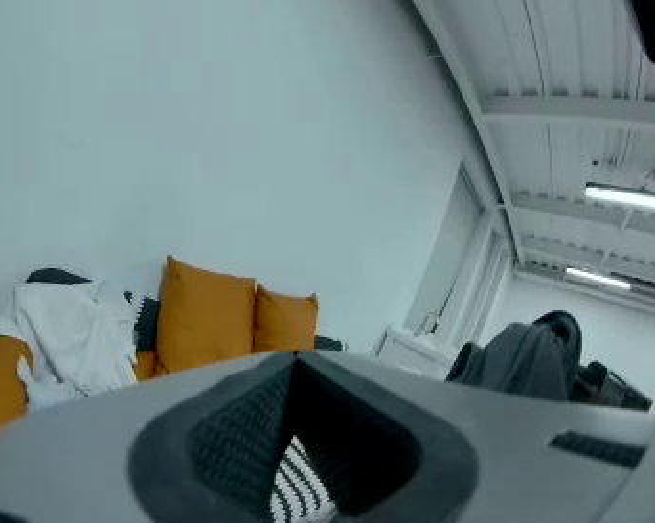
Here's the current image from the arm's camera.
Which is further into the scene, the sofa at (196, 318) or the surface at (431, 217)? The surface at (431, 217) is farther.
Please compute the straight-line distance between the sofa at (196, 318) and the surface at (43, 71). The distance is about 0.79 m.
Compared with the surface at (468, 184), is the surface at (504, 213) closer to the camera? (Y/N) N
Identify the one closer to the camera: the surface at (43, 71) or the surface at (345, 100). The surface at (43, 71) is closer.
